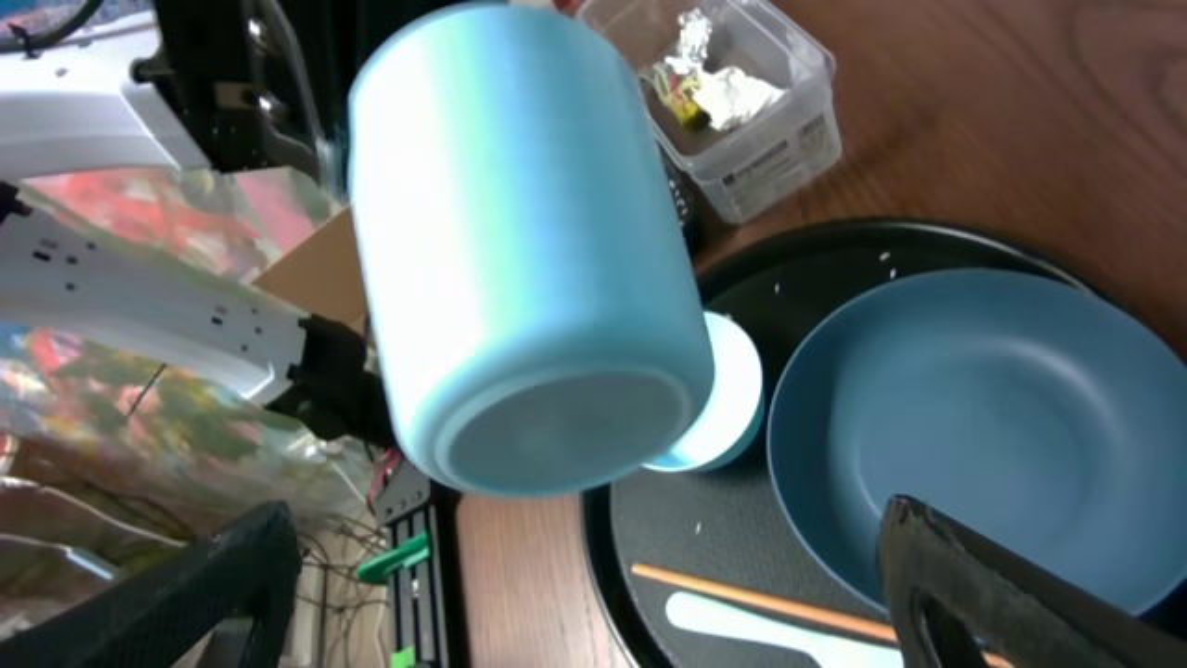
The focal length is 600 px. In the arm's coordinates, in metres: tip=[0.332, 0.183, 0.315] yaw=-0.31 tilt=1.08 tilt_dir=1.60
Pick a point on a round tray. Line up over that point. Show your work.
Round tray: at (690, 522)
Going straight down, the gripper lands at: (890, 659)
Offset right in the picture ~ -0.112 m
Offset up in the picture ~ 0.089 m
Picture right, in the arm's axes = (cos(yaw), sin(yaw)) = (cos(-0.31), sin(-0.31)) = (0.952, -0.305)
Picture up, in the arm's axes = (-sin(yaw), cos(yaw)) = (0.305, 0.952)
Move = offset right * picture right + offset up * picture up = -0.112 * (0.952, -0.305) + 0.089 * (0.305, 0.952) = (-0.079, 0.119) m
Goal = tip + move = (0.332, 0.183) + (-0.079, 0.119) = (0.253, 0.302) m
Distance to move = sqrt((-0.079)**2 + 0.119**2) = 0.143 m
Lined up before moving (within 0.02 m)? 0.143 >= 0.02, so no
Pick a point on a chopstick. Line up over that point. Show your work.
Chopstick: at (785, 605)
Going straight down, the gripper lands at: (890, 659)
Offset right in the picture ~ -0.052 m
Offset up in the picture ~ 0.031 m
Picture right, in the arm's axes = (cos(yaw), sin(yaw)) = (cos(-0.31), sin(-0.31)) = (0.952, -0.305)
Picture up, in the arm's axes = (-sin(yaw), cos(yaw)) = (0.305, 0.952)
Move = offset right * picture right + offset up * picture up = -0.052 * (0.952, -0.305) + 0.031 * (0.305, 0.952) = (-0.040, 0.045) m
Goal = tip + move = (0.332, 0.183) + (-0.040, 0.045) = (0.292, 0.228) m
Distance to move = sqrt((-0.040)**2 + 0.045**2) = 0.060 m
Lined up before moving (within 0.02 m)? 0.060 >= 0.02, so no
